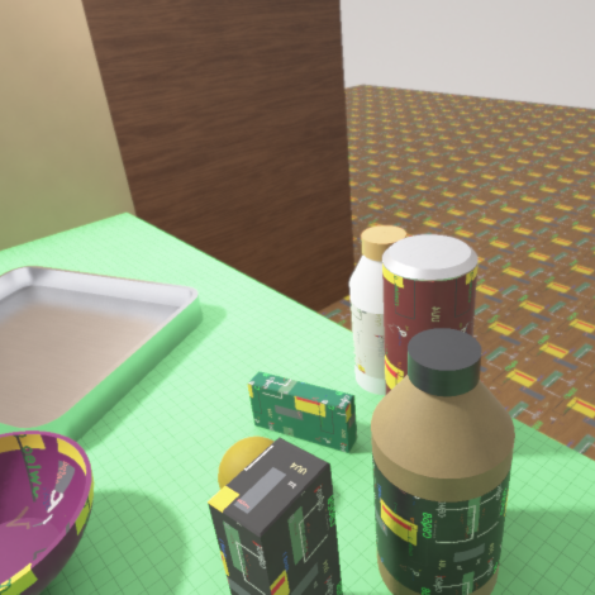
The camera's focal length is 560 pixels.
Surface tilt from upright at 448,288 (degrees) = 0
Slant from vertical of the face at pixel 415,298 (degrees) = 0
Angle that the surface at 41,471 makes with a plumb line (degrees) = 32
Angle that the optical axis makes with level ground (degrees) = 29
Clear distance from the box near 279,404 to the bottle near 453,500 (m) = 0.057
